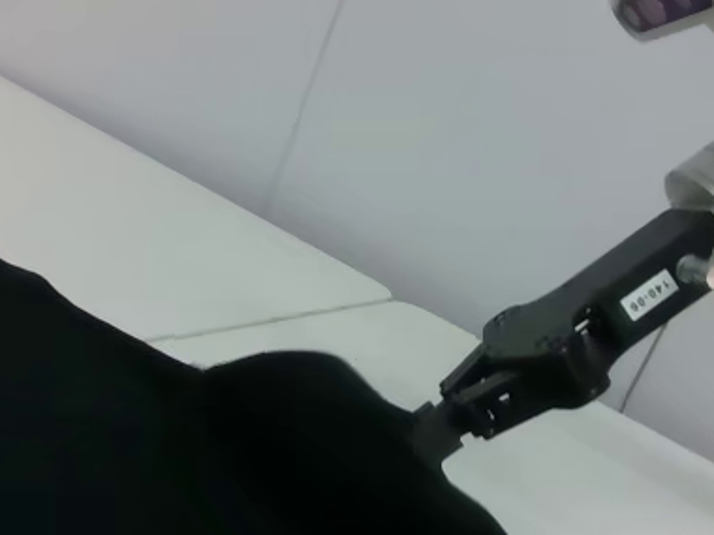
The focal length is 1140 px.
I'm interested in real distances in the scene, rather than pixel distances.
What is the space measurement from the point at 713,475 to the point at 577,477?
175mm

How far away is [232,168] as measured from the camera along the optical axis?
1.08 meters

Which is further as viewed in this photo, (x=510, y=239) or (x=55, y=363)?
(x=510, y=239)

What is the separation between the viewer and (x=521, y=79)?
0.95 metres

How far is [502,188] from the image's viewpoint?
97.2 cm

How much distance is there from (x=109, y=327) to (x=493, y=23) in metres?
0.46

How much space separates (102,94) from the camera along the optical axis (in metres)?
1.13

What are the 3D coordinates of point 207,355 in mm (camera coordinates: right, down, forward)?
(-91, 54, 690)

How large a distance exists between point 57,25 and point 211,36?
7.05 inches

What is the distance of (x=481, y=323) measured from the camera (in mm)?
989

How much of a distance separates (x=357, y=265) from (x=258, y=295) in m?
0.21

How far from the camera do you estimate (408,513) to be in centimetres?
54.9

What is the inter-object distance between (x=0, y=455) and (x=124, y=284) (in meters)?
0.28

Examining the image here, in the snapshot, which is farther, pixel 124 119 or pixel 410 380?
pixel 124 119

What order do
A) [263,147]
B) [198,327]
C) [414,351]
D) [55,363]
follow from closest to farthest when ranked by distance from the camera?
1. [55,363]
2. [198,327]
3. [414,351]
4. [263,147]

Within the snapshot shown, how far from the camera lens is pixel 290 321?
2.683 feet

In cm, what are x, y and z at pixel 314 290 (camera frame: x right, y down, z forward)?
(-3.4, 1.8, 91.9)

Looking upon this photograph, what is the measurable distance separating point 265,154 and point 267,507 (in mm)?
574

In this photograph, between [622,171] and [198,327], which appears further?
[622,171]

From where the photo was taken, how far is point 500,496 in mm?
667

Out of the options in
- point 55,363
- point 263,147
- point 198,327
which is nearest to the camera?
point 55,363

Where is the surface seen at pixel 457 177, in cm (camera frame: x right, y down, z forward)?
(8.5, -7.6, 98.8)

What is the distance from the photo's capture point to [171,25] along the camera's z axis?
108.8cm
